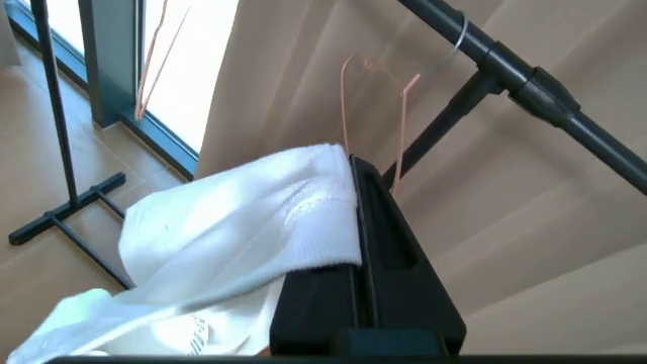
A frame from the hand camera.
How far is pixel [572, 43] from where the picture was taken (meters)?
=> 0.432 meters
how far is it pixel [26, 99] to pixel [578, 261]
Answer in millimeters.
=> 1841 millimeters
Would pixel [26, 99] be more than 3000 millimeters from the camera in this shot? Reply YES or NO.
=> NO
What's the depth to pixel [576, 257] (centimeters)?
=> 53.3 centimeters
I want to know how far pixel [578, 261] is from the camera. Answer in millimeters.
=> 536 millimeters
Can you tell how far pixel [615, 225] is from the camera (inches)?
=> 18.8 inches
